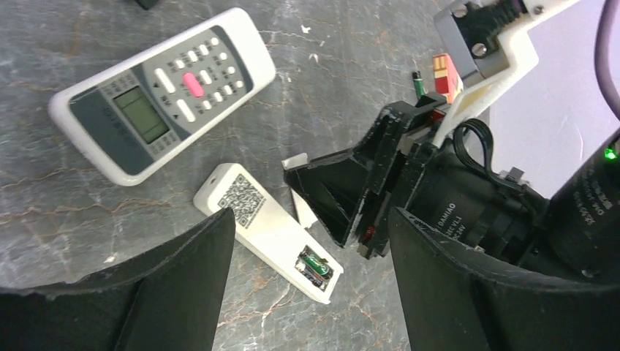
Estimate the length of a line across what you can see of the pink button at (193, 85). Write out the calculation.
True size ≈ 1.4 cm
Edge pixels: (186, 73), (200, 95)
Size in pixels = √((200 − 186)² + (95 − 73)²) = 26 px
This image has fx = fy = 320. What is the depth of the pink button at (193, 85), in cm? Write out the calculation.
Distance = focal length × true size / size in pixels = 320 × 1.4 / 26 = 17.2 cm
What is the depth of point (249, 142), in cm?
23.4
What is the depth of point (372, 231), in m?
0.196
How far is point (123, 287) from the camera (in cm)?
6.4
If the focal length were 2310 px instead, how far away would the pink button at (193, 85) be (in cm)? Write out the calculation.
Distance = focal length × true size / size in pixels = 2310 × 1.4 / 26 = 124.4 cm
